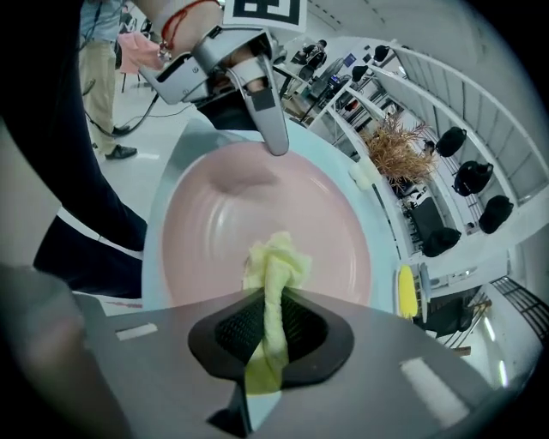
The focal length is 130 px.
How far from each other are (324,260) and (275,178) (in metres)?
0.123

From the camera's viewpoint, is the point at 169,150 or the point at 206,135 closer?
the point at 169,150

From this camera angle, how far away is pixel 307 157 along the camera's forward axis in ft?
0.879

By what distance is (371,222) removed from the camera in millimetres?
311

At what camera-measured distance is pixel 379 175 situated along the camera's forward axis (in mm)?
306

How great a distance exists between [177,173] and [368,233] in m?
0.381

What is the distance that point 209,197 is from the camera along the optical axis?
11.4 cm

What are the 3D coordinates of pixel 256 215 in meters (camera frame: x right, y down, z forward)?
(-0.019, -0.007, 0.140)

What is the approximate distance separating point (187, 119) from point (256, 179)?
0.164 metres

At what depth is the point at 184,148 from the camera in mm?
133

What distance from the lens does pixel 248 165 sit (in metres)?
0.137

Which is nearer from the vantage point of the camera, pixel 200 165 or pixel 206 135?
pixel 200 165

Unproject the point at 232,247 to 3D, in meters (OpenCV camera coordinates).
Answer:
(-0.039, 0.024, 0.115)

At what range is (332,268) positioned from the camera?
155 millimetres

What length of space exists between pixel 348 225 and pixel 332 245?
51mm

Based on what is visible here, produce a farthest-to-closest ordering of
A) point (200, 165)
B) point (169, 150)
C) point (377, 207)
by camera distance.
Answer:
point (377, 207) > point (169, 150) > point (200, 165)

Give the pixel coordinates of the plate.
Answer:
[214, 213]

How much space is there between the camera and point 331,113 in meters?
1.256

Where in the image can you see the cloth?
[276,261]
